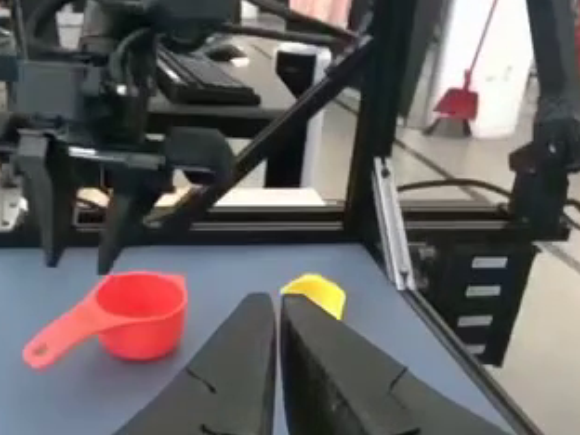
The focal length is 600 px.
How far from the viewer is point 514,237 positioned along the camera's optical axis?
77.6 centimetres

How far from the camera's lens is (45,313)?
50.9 centimetres

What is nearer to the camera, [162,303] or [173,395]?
[173,395]

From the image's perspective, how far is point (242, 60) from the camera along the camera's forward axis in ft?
4.782

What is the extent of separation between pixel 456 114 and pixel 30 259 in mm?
3713

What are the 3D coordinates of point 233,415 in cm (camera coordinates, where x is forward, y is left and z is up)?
(6.3, 0.6, -2.1)

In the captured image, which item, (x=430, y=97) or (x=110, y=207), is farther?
(x=430, y=97)

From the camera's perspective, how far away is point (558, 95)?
730 millimetres

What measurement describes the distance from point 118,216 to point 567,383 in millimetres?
1946

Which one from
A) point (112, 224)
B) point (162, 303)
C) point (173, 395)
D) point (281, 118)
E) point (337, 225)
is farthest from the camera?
point (337, 225)

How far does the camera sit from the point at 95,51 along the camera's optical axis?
0.383m

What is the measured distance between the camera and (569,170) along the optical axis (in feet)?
2.487

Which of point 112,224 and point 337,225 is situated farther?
point 337,225

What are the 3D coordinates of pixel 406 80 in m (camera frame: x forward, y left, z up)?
(0.665, -0.122, 0.147)

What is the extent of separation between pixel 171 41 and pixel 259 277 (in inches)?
11.82

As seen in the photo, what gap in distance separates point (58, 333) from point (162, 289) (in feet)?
0.323

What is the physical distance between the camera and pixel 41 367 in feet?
1.328

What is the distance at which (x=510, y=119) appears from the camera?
4.146 m

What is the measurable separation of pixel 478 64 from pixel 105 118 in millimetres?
3953

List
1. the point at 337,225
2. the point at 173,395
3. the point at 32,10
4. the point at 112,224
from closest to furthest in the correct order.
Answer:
the point at 173,395 → the point at 112,224 → the point at 32,10 → the point at 337,225

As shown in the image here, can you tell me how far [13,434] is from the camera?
0.381 meters

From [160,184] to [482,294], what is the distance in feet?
1.714

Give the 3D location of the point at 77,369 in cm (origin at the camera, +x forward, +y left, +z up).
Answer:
(44.9, 16.4, -11.7)
